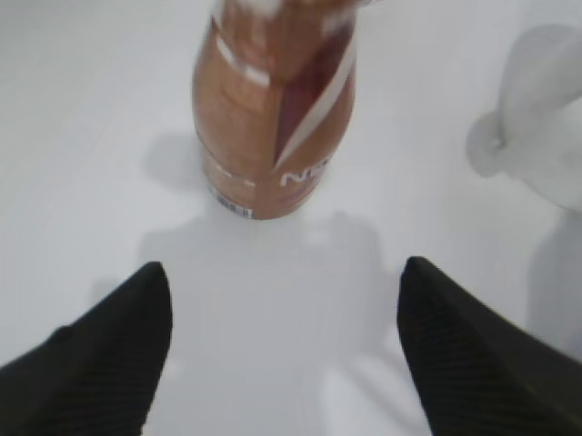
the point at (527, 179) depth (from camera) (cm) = 21
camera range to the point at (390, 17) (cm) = 23
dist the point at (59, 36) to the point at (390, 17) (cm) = 16
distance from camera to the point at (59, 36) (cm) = 20
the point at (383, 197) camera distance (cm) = 19
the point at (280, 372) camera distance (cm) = 17
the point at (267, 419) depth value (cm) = 16
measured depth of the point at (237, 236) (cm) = 18
